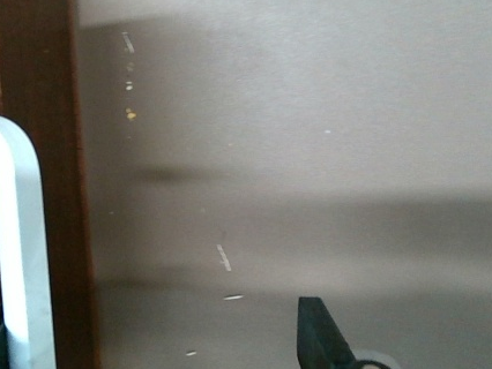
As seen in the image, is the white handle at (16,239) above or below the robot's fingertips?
Above

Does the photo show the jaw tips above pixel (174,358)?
Yes

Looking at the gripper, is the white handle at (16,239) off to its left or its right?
Left

